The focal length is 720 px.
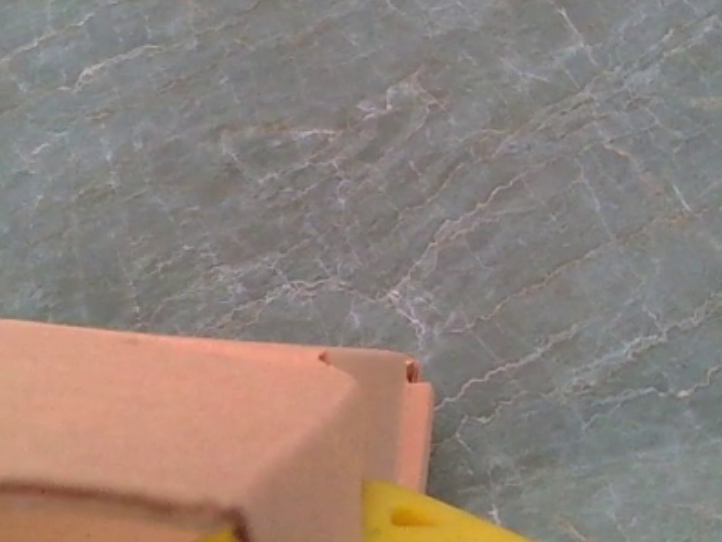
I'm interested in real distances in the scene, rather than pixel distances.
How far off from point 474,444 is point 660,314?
6.5 cm

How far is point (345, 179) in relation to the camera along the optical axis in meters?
0.251

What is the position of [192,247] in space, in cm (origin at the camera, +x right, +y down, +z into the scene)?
(-5.9, -0.8, 25.0)

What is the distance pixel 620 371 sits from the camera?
199mm

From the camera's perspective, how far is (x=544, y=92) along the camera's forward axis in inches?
9.97

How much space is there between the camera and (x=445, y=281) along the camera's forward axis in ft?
0.733

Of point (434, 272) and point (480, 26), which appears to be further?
point (480, 26)

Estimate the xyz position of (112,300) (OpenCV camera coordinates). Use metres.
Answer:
(-0.086, 0.010, 0.245)

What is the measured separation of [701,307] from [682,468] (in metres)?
0.047

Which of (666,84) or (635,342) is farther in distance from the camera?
(666,84)

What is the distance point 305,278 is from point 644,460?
11.3cm

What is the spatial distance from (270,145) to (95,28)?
4.89 inches

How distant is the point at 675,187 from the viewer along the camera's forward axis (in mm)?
224

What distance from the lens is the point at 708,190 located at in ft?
0.724

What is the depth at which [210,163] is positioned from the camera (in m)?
0.268

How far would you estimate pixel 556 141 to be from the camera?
241 mm
